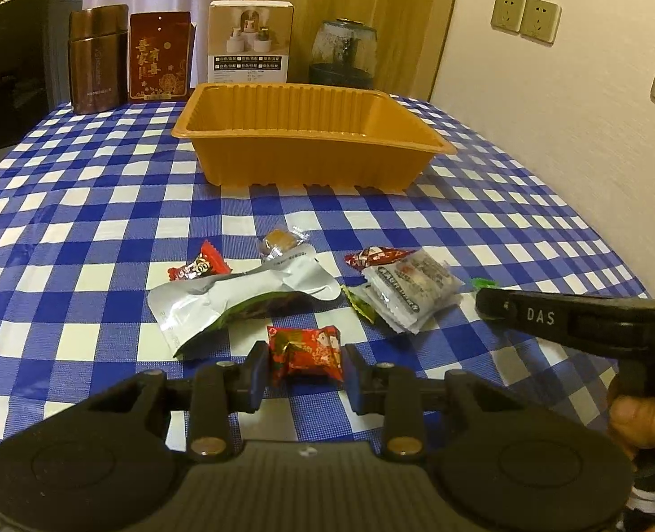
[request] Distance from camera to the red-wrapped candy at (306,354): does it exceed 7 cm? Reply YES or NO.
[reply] YES
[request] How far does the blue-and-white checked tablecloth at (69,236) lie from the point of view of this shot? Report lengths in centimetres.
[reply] about 21.9 cm
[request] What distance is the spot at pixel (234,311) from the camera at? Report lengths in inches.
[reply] about 7.0 in
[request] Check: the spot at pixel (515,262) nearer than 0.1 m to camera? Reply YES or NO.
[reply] NO
